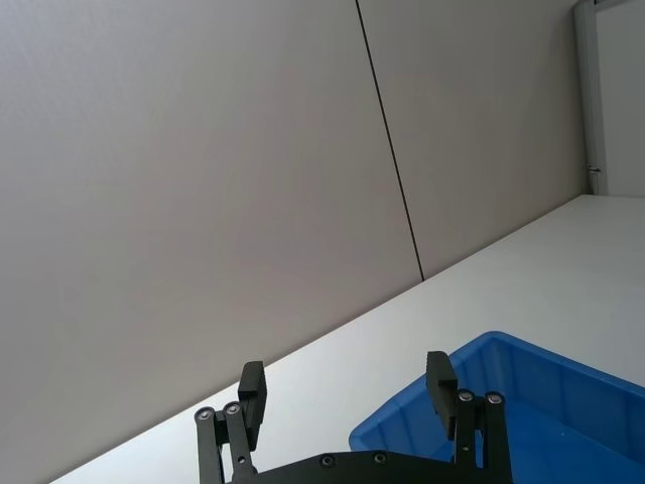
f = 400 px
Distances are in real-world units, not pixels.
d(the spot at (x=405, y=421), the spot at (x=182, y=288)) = 30 centimeters
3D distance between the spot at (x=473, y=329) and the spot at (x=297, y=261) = 24 centimeters
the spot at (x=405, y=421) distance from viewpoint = 32 centimeters
